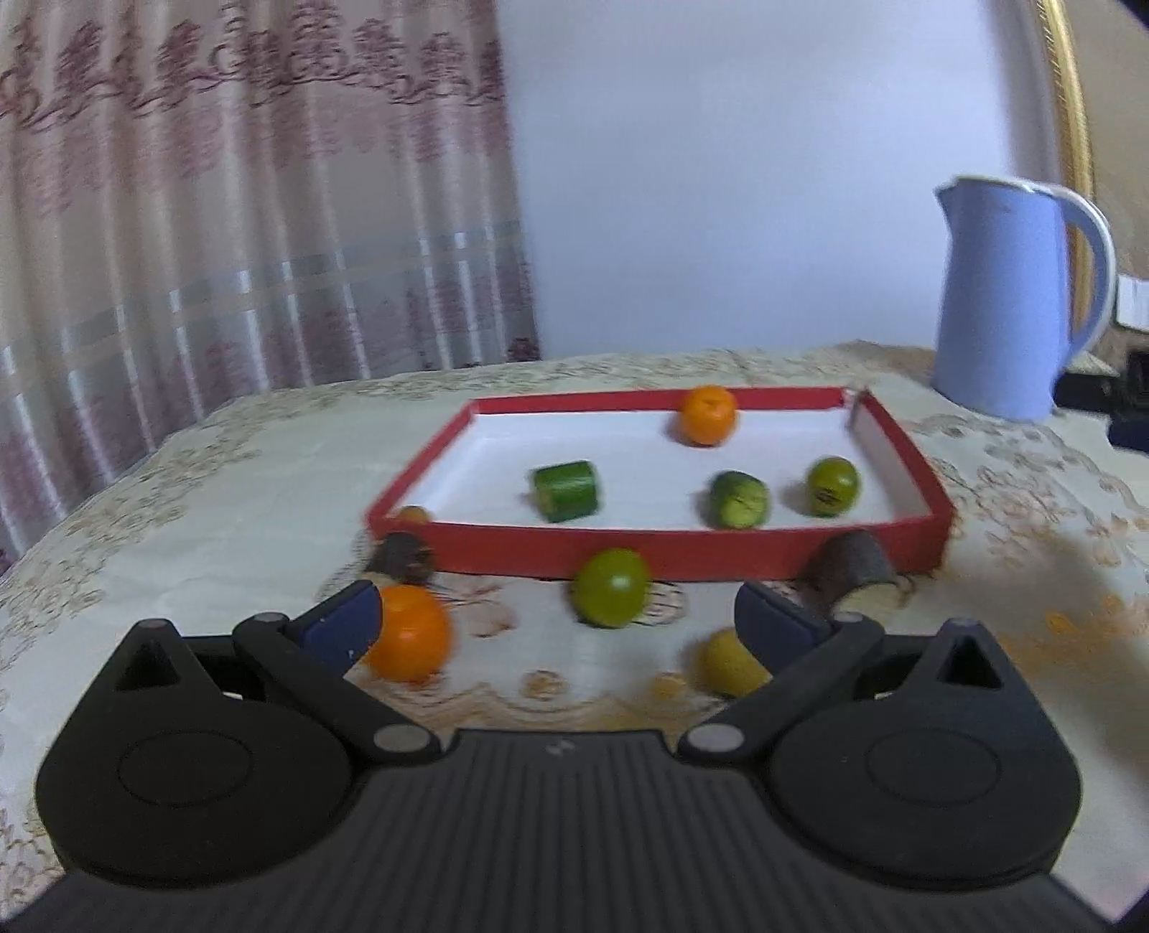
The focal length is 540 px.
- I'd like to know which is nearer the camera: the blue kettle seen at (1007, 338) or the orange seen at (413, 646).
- The orange
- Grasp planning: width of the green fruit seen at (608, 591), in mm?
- 32 mm
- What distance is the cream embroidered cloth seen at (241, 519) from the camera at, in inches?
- 14.0 in
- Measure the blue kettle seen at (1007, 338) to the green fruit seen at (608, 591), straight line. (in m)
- 0.446 m
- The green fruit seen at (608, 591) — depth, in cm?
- 22.6 cm
